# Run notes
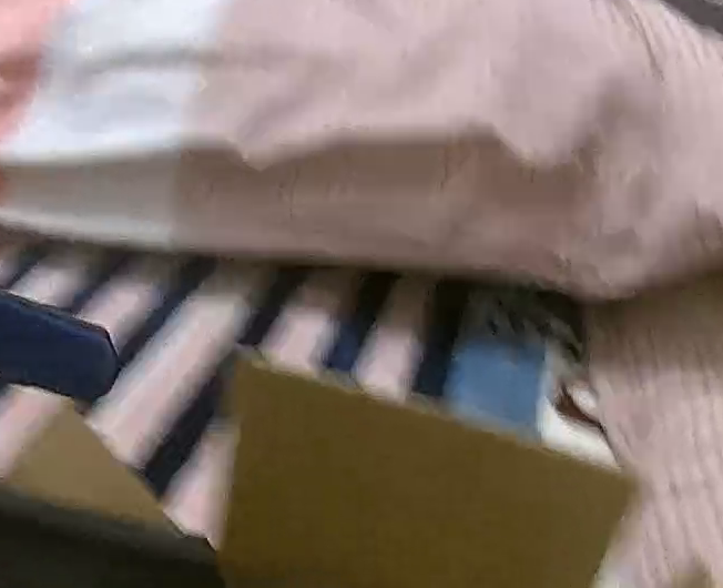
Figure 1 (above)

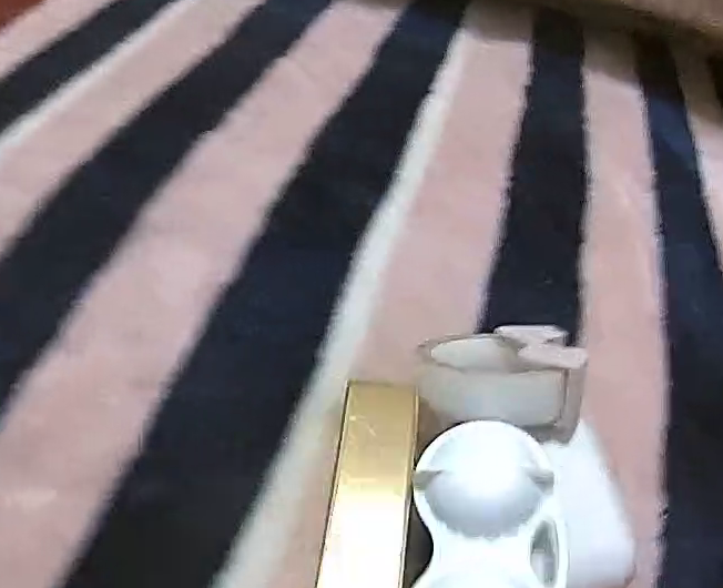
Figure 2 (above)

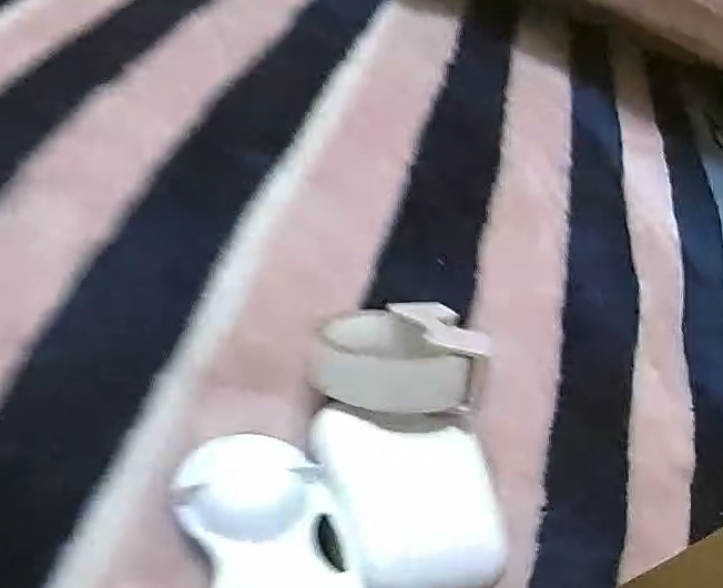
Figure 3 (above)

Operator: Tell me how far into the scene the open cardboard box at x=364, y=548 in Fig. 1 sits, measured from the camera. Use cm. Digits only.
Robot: 20.7
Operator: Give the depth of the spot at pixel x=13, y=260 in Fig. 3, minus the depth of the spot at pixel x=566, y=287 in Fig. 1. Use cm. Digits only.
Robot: -31.4
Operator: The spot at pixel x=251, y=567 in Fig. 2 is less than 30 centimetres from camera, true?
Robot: Yes
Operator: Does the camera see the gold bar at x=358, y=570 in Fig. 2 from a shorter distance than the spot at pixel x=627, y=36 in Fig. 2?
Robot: Yes
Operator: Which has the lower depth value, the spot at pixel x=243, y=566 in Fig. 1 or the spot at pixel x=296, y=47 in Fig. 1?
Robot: spot at pixel x=243, y=566 in Fig. 1
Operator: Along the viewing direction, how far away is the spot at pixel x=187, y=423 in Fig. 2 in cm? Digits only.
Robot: 16.0
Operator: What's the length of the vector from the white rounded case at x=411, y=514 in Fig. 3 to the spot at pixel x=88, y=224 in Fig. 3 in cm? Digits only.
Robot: 11.5
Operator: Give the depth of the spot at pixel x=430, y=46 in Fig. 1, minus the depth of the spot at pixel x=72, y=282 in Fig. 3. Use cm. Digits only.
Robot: 33.0
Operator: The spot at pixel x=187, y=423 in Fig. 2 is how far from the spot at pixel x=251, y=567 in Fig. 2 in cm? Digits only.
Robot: 4.0
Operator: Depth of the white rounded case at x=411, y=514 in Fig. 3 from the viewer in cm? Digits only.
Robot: 14.4
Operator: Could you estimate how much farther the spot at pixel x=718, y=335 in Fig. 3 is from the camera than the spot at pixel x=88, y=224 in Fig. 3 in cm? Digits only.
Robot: 8.9
